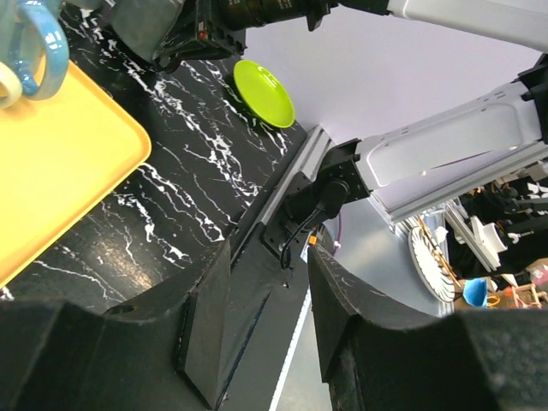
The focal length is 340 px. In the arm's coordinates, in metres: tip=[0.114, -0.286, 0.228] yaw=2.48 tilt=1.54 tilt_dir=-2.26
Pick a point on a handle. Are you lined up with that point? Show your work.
Handle: pixel (57, 72)
Spot straight below the gripper: (97, 349)
Error right in the picture ≈ -0.122 m
Error up in the picture ≈ 0.184 m
Picture right, in the arm's axes = (cos(yaw), sin(yaw)) = (cos(2.48), sin(2.48)) = (-0.789, 0.614)
Picture up, in the arm's axes = (-sin(yaw), cos(yaw)) = (-0.614, -0.789)
Move = error right * picture right + error up * picture up = -0.122 * (-0.789, 0.614) + 0.184 * (-0.614, -0.789) = (-0.017, -0.220) m
Goal = tip + move = (0.114, -0.286) + (-0.017, -0.220) = (0.097, -0.506) m
Length of the move = sqrt((-0.017)^2 + (-0.220)^2) = 0.221 m
Lined up (within 0.02 m)? 0.221 >= 0.02, so no
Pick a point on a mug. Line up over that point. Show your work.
Mug: pixel (31, 32)
Spot straight below the gripper: (97, 349)
Error right in the picture ≈ -0.153 m
Error up in the picture ≈ 0.209 m
Picture right, in the arm's axes = (cos(yaw), sin(yaw)) = (cos(2.48), sin(2.48)) = (-0.789, 0.614)
Picture up, in the arm's axes = (-sin(yaw), cos(yaw)) = (-0.614, -0.789)
Move = error right * picture right + error up * picture up = -0.153 * (-0.789, 0.614) + 0.209 * (-0.614, -0.789) = (-0.008, -0.259) m
Goal = tip + move = (0.114, -0.286) + (-0.008, -0.259) = (0.106, -0.545) m
Length of the move = sqrt((-0.008)^2 + (-0.259)^2) = 0.259 m
Lined up already (within 0.02 m)? 0.259 >= 0.02, so no
